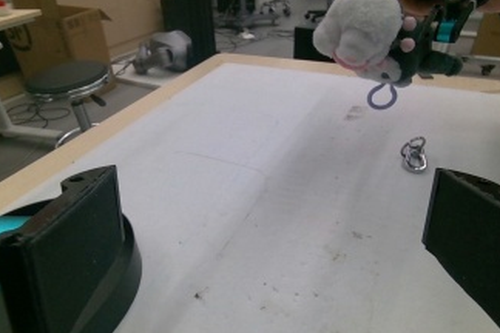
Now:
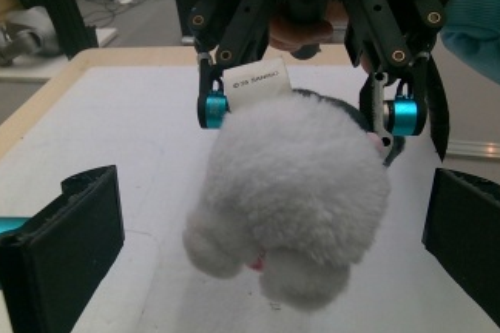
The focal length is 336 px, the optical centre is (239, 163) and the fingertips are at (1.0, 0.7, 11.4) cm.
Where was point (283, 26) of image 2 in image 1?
[410, 2]
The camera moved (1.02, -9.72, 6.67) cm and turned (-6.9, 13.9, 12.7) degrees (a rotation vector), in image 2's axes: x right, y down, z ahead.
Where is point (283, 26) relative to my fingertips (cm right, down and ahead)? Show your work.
Match in image 1: (410, 2)
Lens distortion: small
Without the rotation = (410, 2) rotated by (6.9, -13.9, -12.7) degrees = (284, -61)
Disparity in y = -61 - 26 = -87 px
Pixels from centre = -61 - 163 = -224 px
Depth = (focal length * move down - pixels from centre * move ahead) / disparity = (336 * (-9.72) - (-224) * 6.67) / (-87) = (-3265.92 - (-1494.08)) / (-87) = -1771.84 / (-87) = 20.4 cm
Right of the camera = (x - centre x) * depth / focal length = (283 - 239) * 20.4 / 336 = 2.7 cm
Down from the camera = (y - centre y) * depth / focal length = (26 - 163) * 20.4 / 336 = -8.3 cm
Offset = (right, down, depth) - fingertips = (2.7, -8.3, 20.4) - (1.0, 0.7, 11.4) = (1.7, -9.0, 9.0) cm
Between the fingers? no
